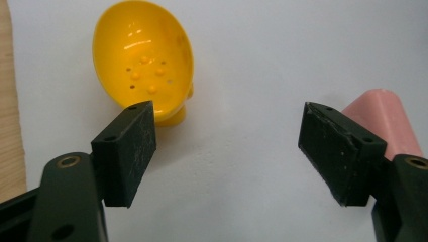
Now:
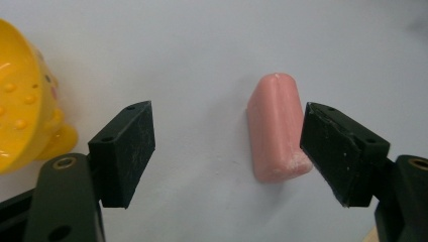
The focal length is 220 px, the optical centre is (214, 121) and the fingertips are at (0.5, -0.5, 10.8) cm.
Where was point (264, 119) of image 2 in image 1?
[372, 124]
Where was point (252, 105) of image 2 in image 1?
[352, 114]
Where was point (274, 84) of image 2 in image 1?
[380, 97]
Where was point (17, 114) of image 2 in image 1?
[150, 81]
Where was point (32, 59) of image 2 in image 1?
[167, 40]
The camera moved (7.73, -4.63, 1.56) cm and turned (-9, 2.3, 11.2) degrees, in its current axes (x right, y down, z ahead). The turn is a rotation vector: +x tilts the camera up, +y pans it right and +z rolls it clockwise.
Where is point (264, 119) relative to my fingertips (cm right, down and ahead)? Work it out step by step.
In image 1: (372, 124)
Lens distortion: small
Corrected for the turn = (372, 124) rotated by (9, -2.3, -11.2) degrees = (356, 60)
Disparity in x = 356 - 264 = 92 px
Pixels from centre = 356 - 214 = 142 px
Depth = (focal length * move right - pixels from centre * move ahead) / disparity = (220 * 7.73 - 142 * 1.56) / 92 = (1700.6 - 221.52) / 92 = 1479.08 / 92 = 16.1 cm
Right of the camera = (x - centre x) * depth / focal length = (264 - 214) * 16.1 / 220 = 3.7 cm
Down from the camera = (y - centre y) * depth / focal length = (119 - 121) * 16.1 / 220 = -0.1 cm
From the fingertips = (right, down, depth) - fingertips = (3.7, -0.1, 16.1) - (0.5, -0.5, 10.8) = (3.2, 0.4, 5.3) cm
Between the fingers? no
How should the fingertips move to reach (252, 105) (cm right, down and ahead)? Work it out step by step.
In image 1: (352, 114)
Lens distortion: small
Corrected for the turn = (352, 114) rotated by (9, -2.3, -11.2) degrees = (336, 54)
Disparity in x = 336 - 252 = 84 px
Pixels from centre = 336 - 214 = 122 px
Depth = (focal length * move right - pixels from centre * move ahead) / disparity = (220 * 7.73 - 122 * 1.56) / 84 = (1700.6 - 190.32) / 84 = 1510.28 / 84 = 18.0 cm
Right of the camera = (x - centre x) * depth / focal length = (252 - 214) * 18.0 / 220 = 3.1 cm
Down from the camera = (y - centre y) * depth / focal length = (105 - 121) * 18.0 / 220 = -1.3 cm
From the fingertips = (right, down, depth) - fingertips = (3.1, -1.3, 18.0) - (0.5, -0.5, 10.8) = (2.6, -0.8, 7.2) cm
Between the fingers? no
